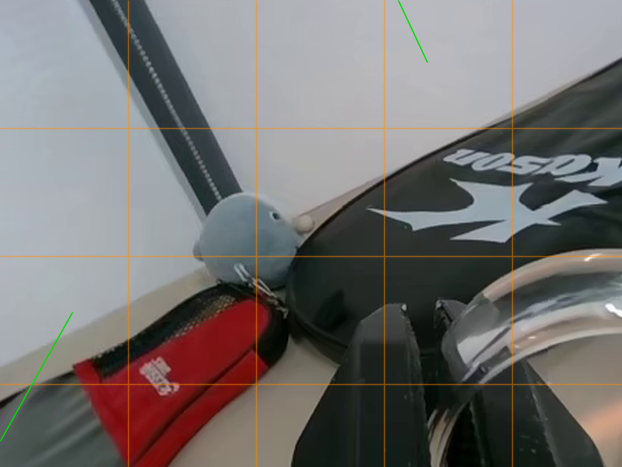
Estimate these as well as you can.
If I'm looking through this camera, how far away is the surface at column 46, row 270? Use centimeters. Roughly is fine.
Approximately 67 centimeters.
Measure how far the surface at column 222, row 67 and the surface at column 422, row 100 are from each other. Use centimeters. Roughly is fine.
Approximately 25 centimeters.
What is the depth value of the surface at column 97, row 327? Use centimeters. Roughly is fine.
Approximately 48 centimeters.
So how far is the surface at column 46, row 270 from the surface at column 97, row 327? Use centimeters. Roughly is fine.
Approximately 23 centimeters.
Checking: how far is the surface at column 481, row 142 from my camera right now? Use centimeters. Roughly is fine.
Approximately 44 centimeters.
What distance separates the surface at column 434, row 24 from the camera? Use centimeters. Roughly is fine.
Approximately 69 centimeters.
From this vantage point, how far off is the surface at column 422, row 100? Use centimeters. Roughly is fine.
Approximately 71 centimeters.
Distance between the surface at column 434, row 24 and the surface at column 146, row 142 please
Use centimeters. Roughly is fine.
Approximately 37 centimeters.
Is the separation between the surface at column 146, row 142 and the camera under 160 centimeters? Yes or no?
Yes.
